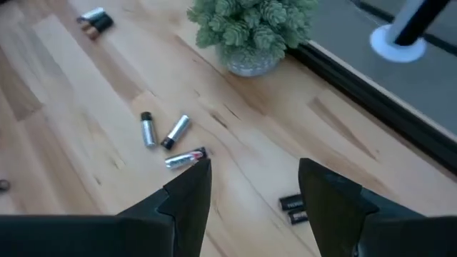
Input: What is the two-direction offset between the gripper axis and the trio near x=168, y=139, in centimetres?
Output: 9.0 left and 5.5 down
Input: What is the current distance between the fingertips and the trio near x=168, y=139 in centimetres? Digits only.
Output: 19.5
